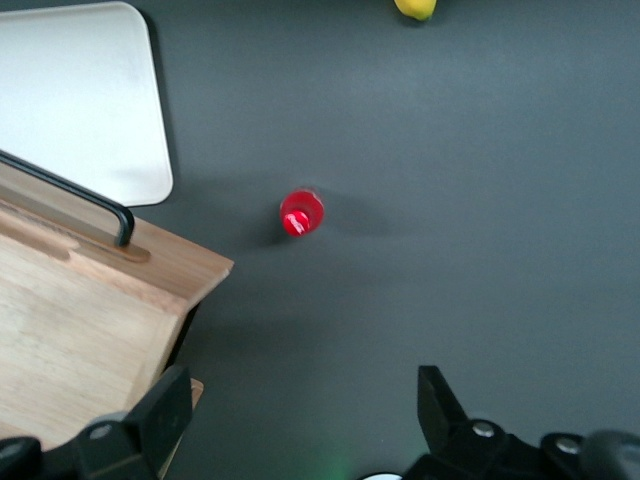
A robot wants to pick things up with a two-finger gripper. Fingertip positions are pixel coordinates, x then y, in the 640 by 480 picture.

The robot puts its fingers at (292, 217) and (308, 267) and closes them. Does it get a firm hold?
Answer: No

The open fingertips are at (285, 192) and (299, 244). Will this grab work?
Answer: Yes

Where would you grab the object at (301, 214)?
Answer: [[292, 190], [308, 242]]

